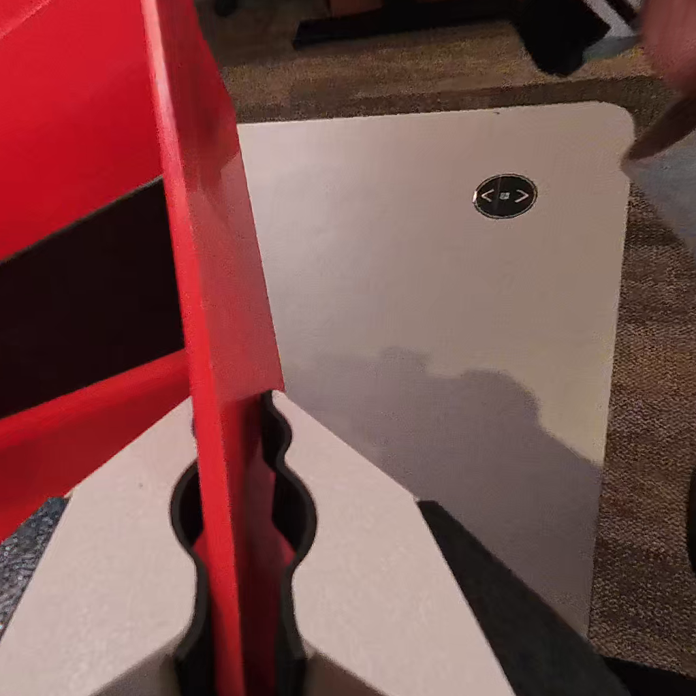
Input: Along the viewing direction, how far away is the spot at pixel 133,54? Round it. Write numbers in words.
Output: twenty-five centimetres
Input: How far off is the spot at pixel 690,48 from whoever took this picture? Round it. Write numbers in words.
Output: eighteen centimetres
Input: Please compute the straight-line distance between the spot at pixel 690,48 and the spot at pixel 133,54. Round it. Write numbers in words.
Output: twenty centimetres
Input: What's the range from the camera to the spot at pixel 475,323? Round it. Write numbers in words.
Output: thirty-three centimetres
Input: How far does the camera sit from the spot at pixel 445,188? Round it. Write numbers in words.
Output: thirty-nine centimetres
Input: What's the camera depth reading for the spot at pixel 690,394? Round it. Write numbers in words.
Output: ninety-nine centimetres
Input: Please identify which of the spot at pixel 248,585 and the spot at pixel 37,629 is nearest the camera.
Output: the spot at pixel 37,629
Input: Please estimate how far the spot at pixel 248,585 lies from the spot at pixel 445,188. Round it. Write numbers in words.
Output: thirty-three centimetres
